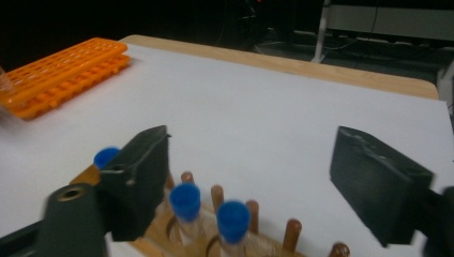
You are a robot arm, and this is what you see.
Prompt: please estimate depth for the orange rack at (56, 77)
Give it in cm. Return JSON.
Response: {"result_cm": 41.1}

Prompt: Planning a pinch grasp: is the blue cap at (233, 215) narrower than the 3 cm finger gap? Return JSON.
Response: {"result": true}

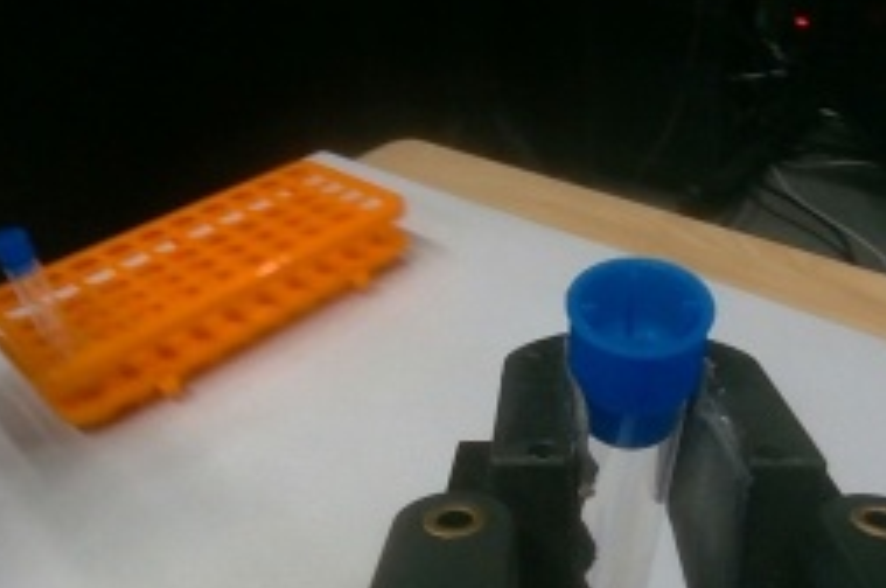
Prompt: please estimate depth for the orange rack at (187, 285)
Give it in cm. Return JSON.
Response: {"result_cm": 44.2}

